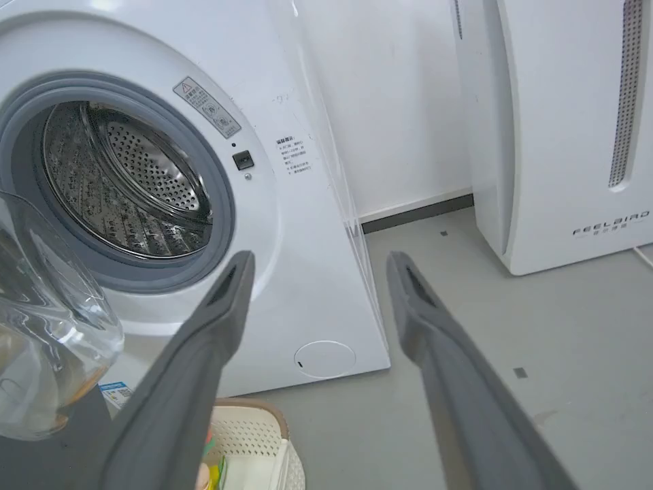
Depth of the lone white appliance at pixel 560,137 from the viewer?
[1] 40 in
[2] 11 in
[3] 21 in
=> 3
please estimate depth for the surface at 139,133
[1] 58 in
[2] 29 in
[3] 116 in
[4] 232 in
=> 2
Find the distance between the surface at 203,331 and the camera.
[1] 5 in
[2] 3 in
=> 2
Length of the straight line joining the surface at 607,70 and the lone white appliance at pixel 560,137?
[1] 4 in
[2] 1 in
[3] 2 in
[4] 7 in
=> 1
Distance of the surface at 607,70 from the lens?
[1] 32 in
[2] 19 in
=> 2
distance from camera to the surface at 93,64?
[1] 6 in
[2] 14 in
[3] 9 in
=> 2
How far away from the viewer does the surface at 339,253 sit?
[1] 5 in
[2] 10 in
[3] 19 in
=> 3
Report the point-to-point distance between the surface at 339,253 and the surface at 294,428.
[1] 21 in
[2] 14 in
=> 2
